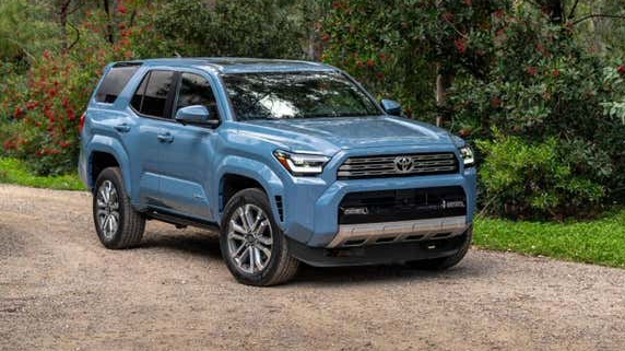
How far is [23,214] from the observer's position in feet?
52.8

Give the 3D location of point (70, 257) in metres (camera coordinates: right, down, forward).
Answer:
(-2.42, 0.82, 12.24)

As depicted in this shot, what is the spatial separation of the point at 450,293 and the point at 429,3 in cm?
674

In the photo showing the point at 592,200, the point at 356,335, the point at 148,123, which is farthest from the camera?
the point at 592,200

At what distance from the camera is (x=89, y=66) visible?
74.5 ft

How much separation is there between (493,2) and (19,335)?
938cm

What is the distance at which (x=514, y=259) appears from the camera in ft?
39.3

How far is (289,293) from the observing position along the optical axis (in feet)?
33.2

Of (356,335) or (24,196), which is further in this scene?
(24,196)

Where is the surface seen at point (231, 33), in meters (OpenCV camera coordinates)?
(-1.43, -2.50, 21.54)

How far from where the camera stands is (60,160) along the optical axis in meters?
23.3

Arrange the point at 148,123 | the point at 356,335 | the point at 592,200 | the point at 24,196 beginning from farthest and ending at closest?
the point at 24,196, the point at 592,200, the point at 148,123, the point at 356,335

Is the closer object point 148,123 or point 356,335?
point 356,335

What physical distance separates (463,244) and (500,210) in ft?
15.3

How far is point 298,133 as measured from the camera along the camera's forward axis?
33.6 feet

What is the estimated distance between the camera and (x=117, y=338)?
841 cm

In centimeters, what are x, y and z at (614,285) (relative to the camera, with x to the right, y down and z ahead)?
(258, 94, 1046)

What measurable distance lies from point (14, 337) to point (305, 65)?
468cm

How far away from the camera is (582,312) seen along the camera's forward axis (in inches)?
363

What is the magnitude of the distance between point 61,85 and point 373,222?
45.0 feet

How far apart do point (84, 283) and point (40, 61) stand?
14.1 metres

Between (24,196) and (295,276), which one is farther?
(24,196)

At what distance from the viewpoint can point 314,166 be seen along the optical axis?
9.92 meters
